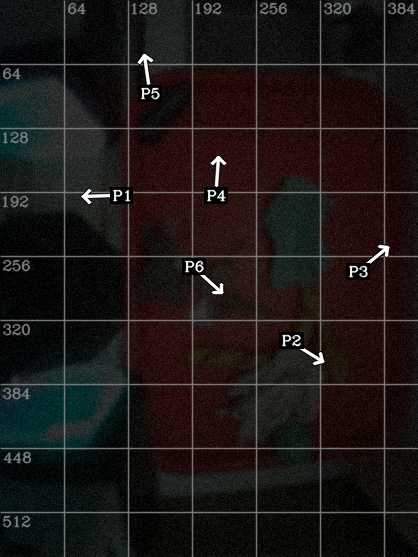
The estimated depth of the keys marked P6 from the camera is 0.288 m.
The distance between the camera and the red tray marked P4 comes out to 0.286 m.
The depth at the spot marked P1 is 0.288 m.
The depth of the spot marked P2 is 0.277 m.
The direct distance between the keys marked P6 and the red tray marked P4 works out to 0.136 m.
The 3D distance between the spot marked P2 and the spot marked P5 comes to 0.364 m.
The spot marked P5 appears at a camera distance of 0.290 m.
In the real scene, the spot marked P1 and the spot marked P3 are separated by 0.326 m, point to point.
